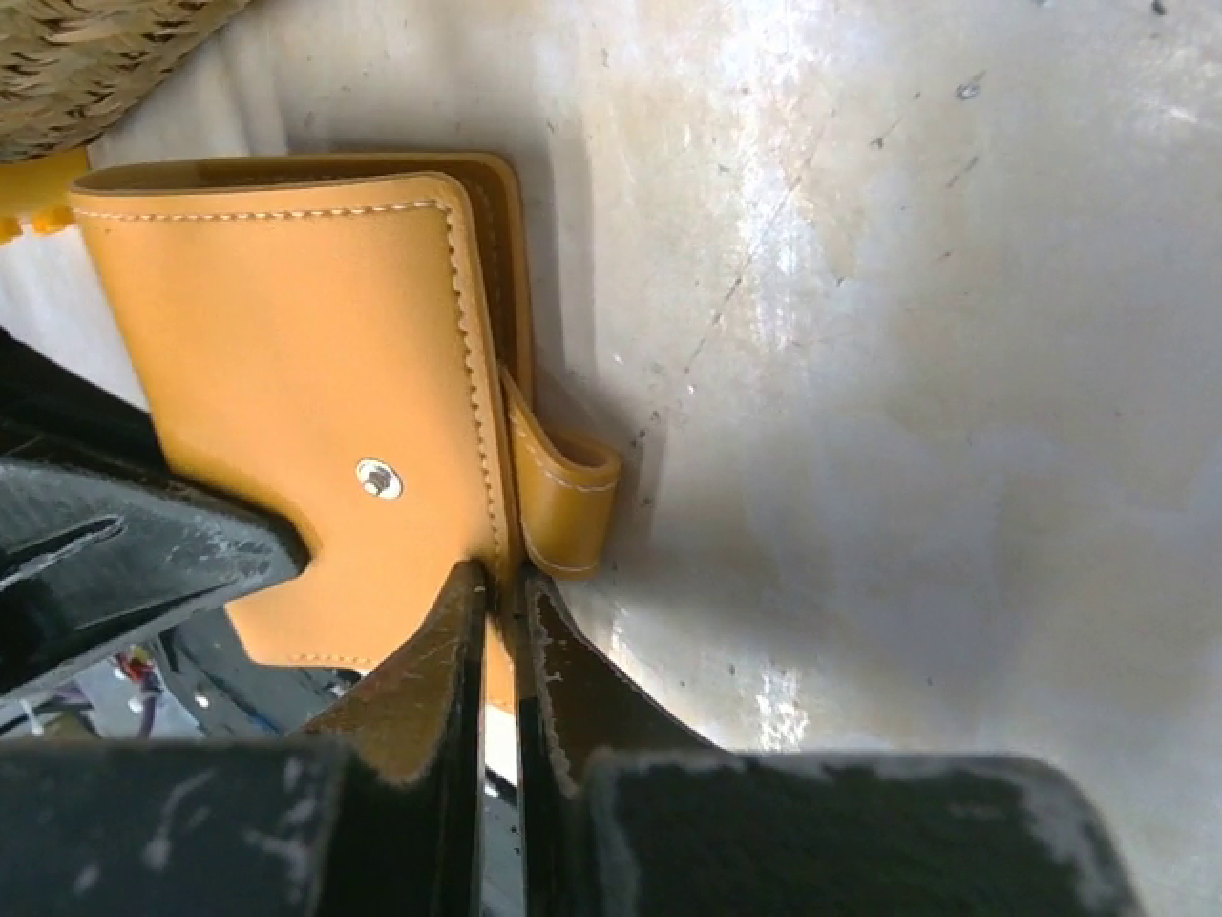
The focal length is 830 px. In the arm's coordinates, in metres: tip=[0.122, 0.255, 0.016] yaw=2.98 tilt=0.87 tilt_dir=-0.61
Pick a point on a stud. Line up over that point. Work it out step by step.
Stud: at (377, 480)
Where the gripper would land: (535, 562)
Error right in the picture ≈ -0.018 m
Error up in the picture ≈ 0.017 m
Picture right, in the arm's axes = (cos(yaw), sin(yaw)) = (cos(2.98), sin(2.98)) = (-0.987, 0.161)
Picture up, in the arm's axes = (-sin(yaw), cos(yaw)) = (-0.161, -0.987)
Move = error right × picture right + error up × picture up = -0.018 × (-0.987, 0.161) + 0.017 × (-0.161, -0.987) = (0.015, -0.020) m
New position = tip + move = (0.122, 0.255) + (0.015, -0.020) = (0.137, 0.235) m
Distance to move = √(0.015² + (-0.020)²) = 0.025 m
Lined up before the move (within 0.02 m)? 0.025 ≥ 0.02, so no
